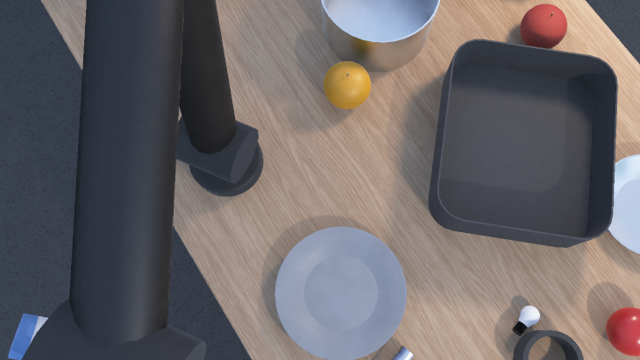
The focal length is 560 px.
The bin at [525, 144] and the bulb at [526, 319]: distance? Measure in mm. 295
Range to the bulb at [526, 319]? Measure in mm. 857
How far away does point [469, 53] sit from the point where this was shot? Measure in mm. 957
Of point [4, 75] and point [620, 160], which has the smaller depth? point [620, 160]
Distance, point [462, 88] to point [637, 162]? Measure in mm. 319
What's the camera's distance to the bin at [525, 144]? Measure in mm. 952
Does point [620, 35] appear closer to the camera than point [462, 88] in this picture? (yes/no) no
